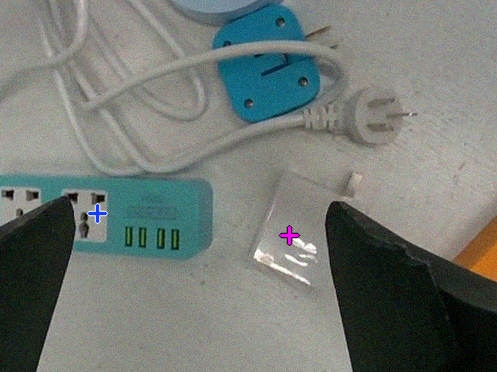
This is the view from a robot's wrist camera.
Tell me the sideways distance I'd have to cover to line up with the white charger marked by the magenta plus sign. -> The lateral move that lines the hand up with the white charger marked by the magenta plus sign is 47 mm right.
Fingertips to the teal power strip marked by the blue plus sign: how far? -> Right now, the teal power strip marked by the blue plus sign is 175 mm from the gripper tips.
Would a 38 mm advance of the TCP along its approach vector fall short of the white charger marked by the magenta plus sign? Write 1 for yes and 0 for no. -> 1
